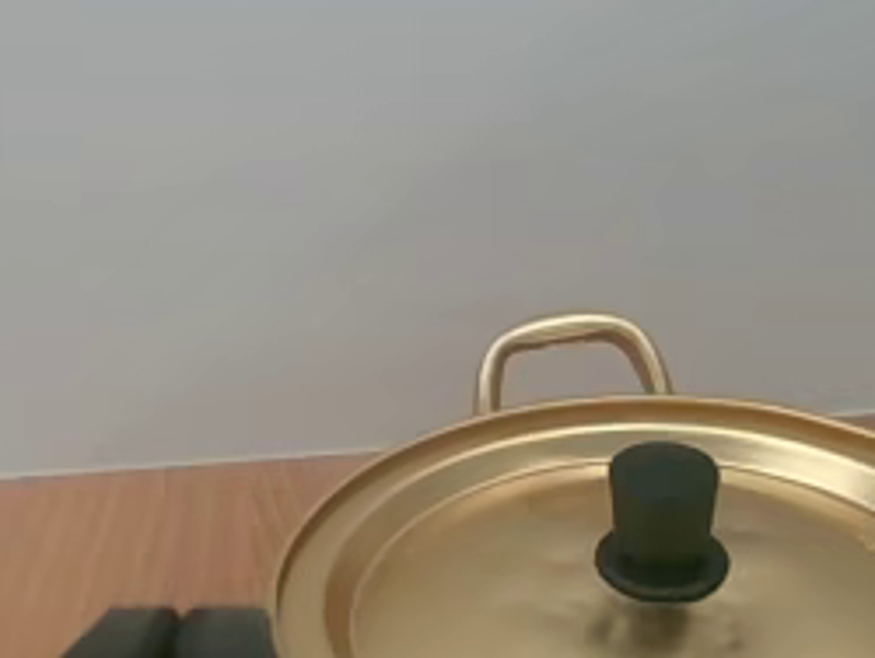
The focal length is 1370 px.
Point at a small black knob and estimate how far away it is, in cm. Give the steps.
Location: (659, 554)
Endpoints: (661, 442), (661, 600)
Size in pixels = 600 − 442 = 158 px
Physical size ≈ 3.3 cm
Distance = focal length × physical size / size in pixels = 1370 × 3.3 / 158 = 28.6 cm
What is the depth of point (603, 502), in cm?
33.1
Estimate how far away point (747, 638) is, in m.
0.268
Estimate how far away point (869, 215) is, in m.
0.473
